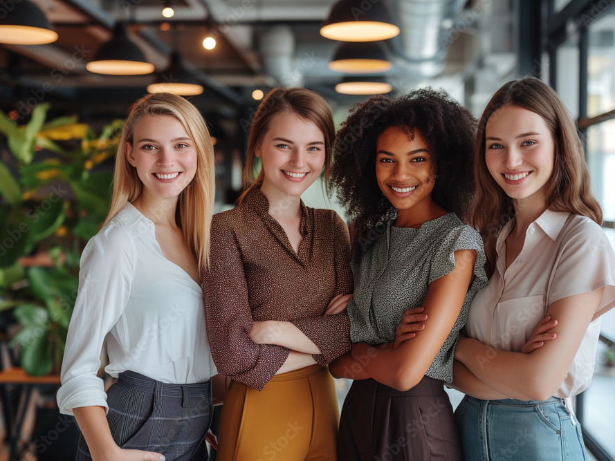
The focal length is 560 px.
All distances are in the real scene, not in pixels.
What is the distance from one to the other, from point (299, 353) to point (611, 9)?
6.71 ft

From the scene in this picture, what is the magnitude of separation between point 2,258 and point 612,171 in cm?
318

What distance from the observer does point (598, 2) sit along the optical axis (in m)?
2.52

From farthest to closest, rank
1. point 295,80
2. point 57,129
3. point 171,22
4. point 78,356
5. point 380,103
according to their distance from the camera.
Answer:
point 295,80 → point 171,22 → point 57,129 → point 380,103 → point 78,356

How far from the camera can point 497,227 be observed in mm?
1701

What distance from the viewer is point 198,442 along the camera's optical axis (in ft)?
5.35

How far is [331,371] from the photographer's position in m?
1.73

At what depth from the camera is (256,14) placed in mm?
6875

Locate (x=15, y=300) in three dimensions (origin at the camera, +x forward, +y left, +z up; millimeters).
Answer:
(3282, 1695, -410)

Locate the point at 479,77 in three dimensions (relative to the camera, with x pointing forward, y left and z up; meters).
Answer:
(5.54, -1.72, 1.53)

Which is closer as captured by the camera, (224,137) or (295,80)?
(295,80)

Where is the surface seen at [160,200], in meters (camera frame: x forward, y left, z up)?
(1.70, 0.44, 0.09)

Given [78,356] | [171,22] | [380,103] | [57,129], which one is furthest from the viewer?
[171,22]

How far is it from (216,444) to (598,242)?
4.18 feet

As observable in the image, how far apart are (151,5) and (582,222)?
651 centimetres

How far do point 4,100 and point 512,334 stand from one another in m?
8.66

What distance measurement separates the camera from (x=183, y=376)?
63.0 inches

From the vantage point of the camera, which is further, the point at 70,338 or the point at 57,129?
the point at 57,129

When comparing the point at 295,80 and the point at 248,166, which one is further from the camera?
the point at 295,80

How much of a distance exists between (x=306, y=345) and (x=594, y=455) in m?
1.94

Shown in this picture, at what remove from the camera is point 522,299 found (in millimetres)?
1469

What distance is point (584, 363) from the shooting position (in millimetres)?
1454

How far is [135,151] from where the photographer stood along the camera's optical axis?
1644mm
